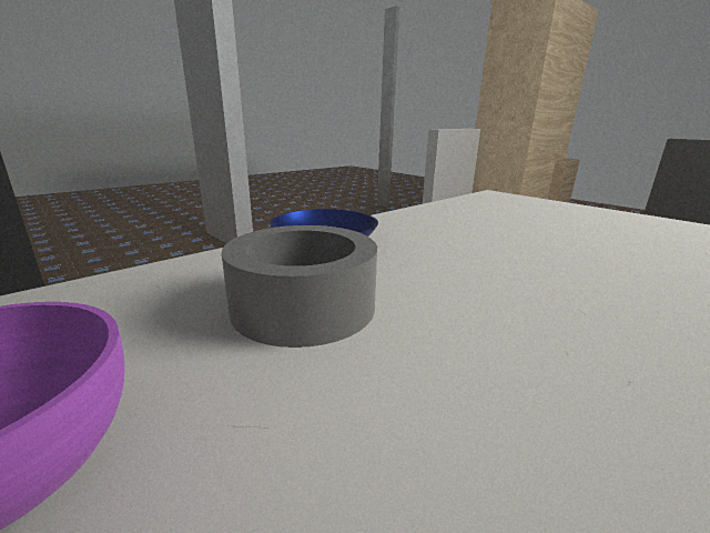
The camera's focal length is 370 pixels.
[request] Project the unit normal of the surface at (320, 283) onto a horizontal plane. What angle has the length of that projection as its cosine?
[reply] 0 degrees
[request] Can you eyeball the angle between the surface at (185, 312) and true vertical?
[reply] 90 degrees
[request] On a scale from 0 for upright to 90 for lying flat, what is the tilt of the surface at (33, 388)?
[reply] 41 degrees
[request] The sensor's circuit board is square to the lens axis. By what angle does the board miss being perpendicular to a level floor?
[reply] 22 degrees
